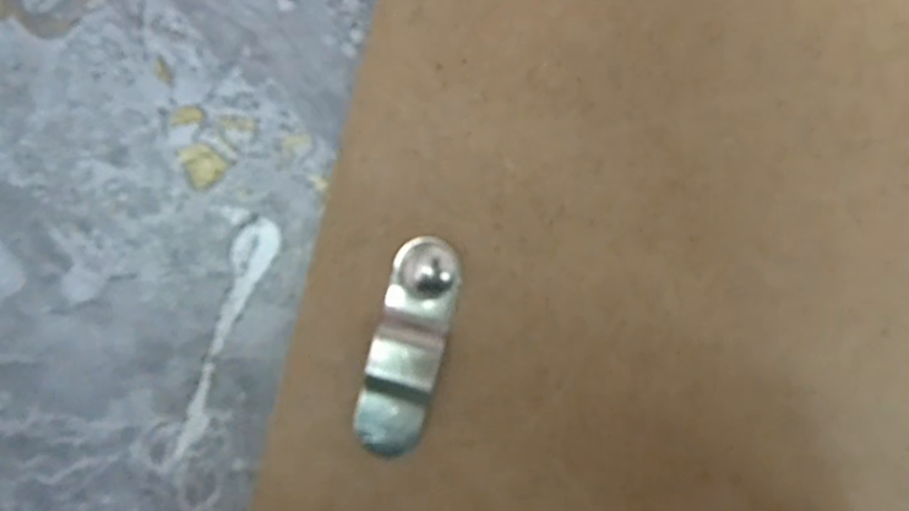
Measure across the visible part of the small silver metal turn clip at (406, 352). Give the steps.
True size ≈ 2.4 cm
Opposite edges: (380, 454), (436, 237)
Size in pixels = √((436 - 380)² + (454 - 237)²) = 224 px
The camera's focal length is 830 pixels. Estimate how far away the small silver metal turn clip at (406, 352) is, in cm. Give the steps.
Distance from the camera = focal length × true size / size in pixels = 830 × 2.4 / 224 = 8.9 cm
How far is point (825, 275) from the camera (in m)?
0.09
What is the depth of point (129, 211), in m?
0.09
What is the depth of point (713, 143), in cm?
9.2
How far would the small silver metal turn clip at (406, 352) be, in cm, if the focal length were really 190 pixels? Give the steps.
Distance from the camera = focal length × true size / size in pixels = 190 × 2.4 / 224 = 2.0 cm
